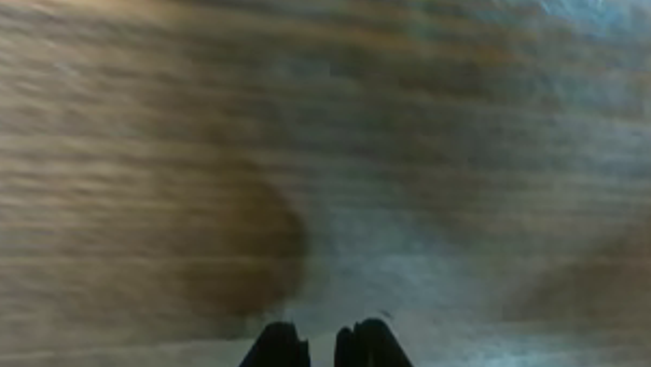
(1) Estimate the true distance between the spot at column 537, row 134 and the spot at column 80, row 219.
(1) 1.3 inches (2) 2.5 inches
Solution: 2
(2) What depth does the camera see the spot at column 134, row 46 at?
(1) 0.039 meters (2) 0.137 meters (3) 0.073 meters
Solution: 3
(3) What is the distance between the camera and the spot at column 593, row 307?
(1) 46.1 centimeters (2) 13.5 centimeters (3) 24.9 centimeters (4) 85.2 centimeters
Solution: 2
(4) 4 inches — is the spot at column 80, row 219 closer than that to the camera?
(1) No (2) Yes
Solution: 2
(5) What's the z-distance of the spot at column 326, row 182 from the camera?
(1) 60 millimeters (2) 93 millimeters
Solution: 2
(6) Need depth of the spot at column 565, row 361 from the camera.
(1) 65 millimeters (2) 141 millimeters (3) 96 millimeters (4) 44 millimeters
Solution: 2
